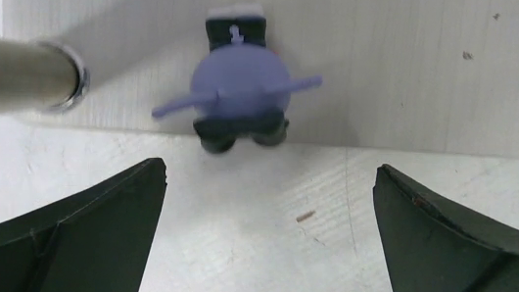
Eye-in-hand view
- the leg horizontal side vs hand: Left.
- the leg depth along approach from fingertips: 0.8 centimeters.
